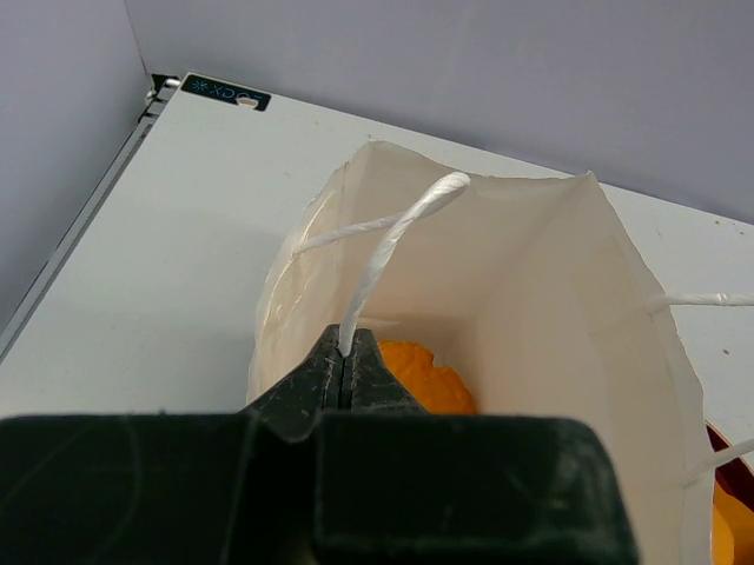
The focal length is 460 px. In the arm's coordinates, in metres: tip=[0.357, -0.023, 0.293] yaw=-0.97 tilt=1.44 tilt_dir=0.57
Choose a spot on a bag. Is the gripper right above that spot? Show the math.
Bag: pixel (524, 283)
Where the gripper would land: (298, 482)
Gap right in the picture ≈ 0.126 m
Gap up in the picture ≈ 0.095 m
Picture right, in the arm's axes = (cos(yaw), sin(yaw)) = (cos(-0.97), sin(-0.97)) = (0.565, -0.825)
Picture up, in the arm's axes = (-sin(yaw), cos(yaw)) = (0.825, 0.565)
Move = gap right × picture right + gap up × picture up = 0.126 × (0.565, -0.825) + 0.095 × (0.825, 0.565) = (0.150, -0.050) m
Target = tip + move = (0.357, -0.023) + (0.150, -0.050) = (0.507, -0.073) m
Distance to move = √(0.150² + (-0.050)²) = 0.158 m
Lined up (within 0.02 m)? 0.158 ≥ 0.02, so no
